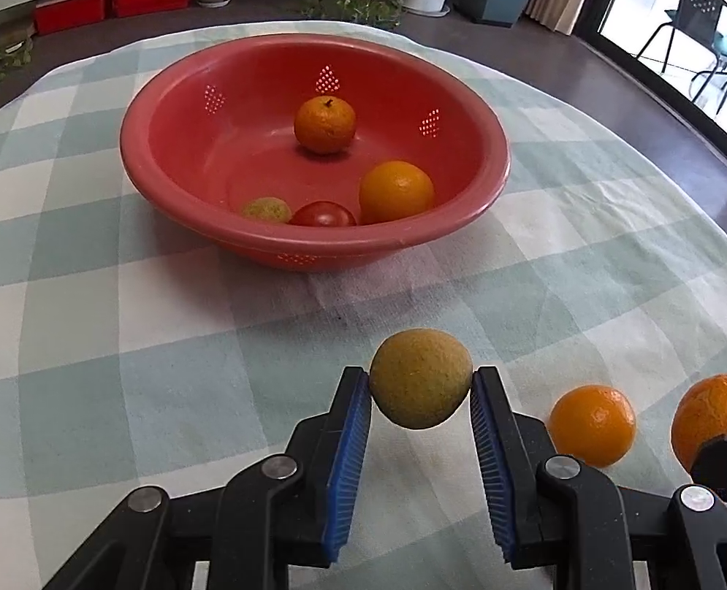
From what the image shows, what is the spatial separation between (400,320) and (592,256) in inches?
5.45

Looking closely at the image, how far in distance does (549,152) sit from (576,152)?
0.096 feet

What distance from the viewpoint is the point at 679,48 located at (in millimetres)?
1878

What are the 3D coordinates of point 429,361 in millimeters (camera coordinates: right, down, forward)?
(17, 17, 112)

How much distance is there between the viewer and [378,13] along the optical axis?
162.7 centimetres

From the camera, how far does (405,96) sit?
0.267 meters

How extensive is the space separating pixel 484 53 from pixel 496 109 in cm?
161.6

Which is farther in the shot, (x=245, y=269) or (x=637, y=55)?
(x=637, y=55)

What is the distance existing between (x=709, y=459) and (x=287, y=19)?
1.929 metres

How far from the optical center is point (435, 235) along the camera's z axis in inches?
6.54

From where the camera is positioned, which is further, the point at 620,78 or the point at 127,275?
the point at 620,78

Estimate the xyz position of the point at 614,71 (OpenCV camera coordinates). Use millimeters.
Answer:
(1329, -1210, 1943)

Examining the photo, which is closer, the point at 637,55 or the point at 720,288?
the point at 720,288

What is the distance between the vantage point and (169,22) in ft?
4.850

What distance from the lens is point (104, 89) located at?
29.8 centimetres

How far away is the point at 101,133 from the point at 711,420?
361mm

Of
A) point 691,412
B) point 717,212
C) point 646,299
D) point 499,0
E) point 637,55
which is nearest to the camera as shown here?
point 691,412

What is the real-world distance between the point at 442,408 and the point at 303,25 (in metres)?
0.440

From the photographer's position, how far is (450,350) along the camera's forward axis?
115 millimetres

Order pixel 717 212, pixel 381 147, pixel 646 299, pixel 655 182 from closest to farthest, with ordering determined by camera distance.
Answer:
pixel 646 299, pixel 381 147, pixel 655 182, pixel 717 212

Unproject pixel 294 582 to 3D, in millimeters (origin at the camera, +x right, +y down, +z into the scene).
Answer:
(-27, 100, 133)

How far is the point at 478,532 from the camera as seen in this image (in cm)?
15.1

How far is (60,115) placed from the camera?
271 mm
